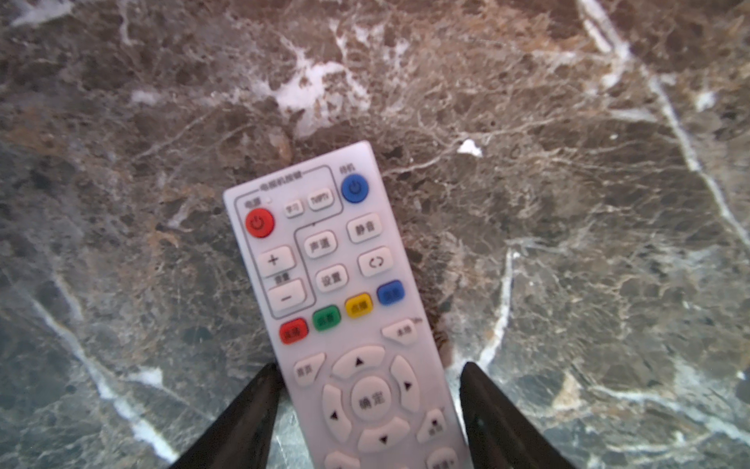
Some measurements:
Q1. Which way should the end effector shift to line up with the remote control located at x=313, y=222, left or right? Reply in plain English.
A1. I'm going with left.

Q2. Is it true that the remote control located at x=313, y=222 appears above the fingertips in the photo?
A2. Yes.

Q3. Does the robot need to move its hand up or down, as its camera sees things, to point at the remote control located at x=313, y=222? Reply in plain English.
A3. The gripper should go up.

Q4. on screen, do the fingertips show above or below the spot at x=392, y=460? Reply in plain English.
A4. The fingertips appear above the spot at x=392, y=460 in the 2D image.

